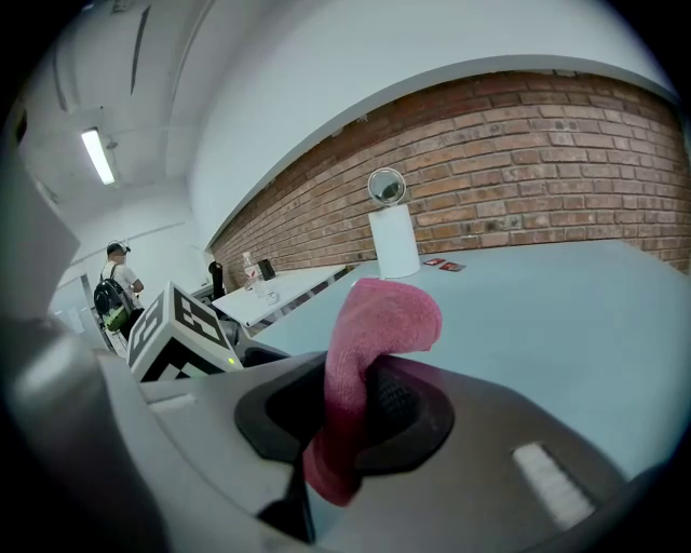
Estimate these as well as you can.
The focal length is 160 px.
Query: The pink cloth at pixel (367, 325) — depth? Use a full sentence.
Result: The camera's distance to the pink cloth at pixel (367, 325) comes out to 9.4 cm.
Query: How far is the spot at pixel (416, 191) from me, looking through this camera? Use a full sentence.
Result: Looking through the camera, the spot at pixel (416, 191) is about 59.6 cm away.
Query: What is the distance between the camera and the spot at pixel (214, 258)? Use a full sentence.
Result: The spot at pixel (214, 258) has a depth from the camera of 276.9 cm.
Query: Give me the range from the camera to the spot at pixel (305, 329). Use a full sentence.
Result: In camera coordinates, the spot at pixel (305, 329) has a depth of 35.0 cm.
Query: Which is closer: the spot at pixel (388, 261), the spot at pixel (251, 201)? Use a full sentence.
Result: For the spot at pixel (388, 261) versus the spot at pixel (251, 201), closer to the camera is the spot at pixel (388, 261).
Query: How far is the spot at pixel (231, 185) from where the picture was taken? Use a full sentence.
Result: The camera's distance to the spot at pixel (231, 185) comes out to 115.6 cm.
Query: Could you estimate how far the spot at pixel (243, 146) is from the camera? Use a full sentence.
Result: The z-distance from the camera to the spot at pixel (243, 146) is 90.1 cm.
